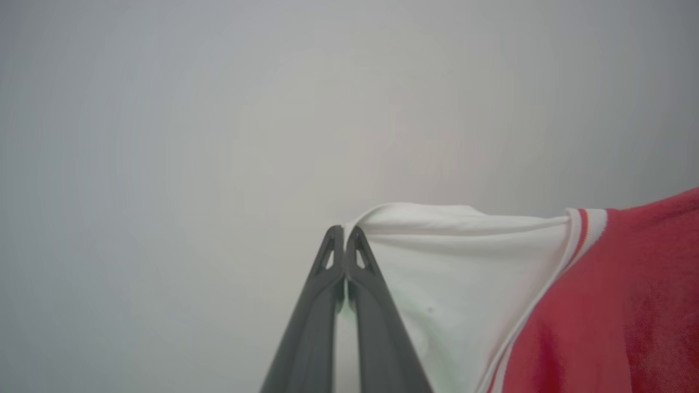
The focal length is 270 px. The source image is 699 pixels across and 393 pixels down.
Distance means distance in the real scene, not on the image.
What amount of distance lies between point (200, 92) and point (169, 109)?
0.124 ft

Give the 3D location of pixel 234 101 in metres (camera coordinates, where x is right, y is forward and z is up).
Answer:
(-0.116, 0.271, 0.089)

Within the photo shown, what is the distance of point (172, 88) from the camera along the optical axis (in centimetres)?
27.2

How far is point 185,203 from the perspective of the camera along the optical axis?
333 millimetres

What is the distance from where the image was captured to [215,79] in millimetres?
271

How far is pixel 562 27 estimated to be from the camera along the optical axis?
352 mm

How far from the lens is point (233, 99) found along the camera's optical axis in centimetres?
27.0

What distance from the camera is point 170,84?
0.899 ft

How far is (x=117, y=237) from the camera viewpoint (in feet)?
1.064

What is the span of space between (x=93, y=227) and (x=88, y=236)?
0.014 metres

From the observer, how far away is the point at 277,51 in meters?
0.286

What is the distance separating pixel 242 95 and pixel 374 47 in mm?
149

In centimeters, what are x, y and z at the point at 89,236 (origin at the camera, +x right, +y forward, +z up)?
(-32.6, 32.3, -6.2)

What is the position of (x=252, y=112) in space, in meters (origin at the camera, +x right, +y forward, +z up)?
(-0.100, 0.280, 0.080)

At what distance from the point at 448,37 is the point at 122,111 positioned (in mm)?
359

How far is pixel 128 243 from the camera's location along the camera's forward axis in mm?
326
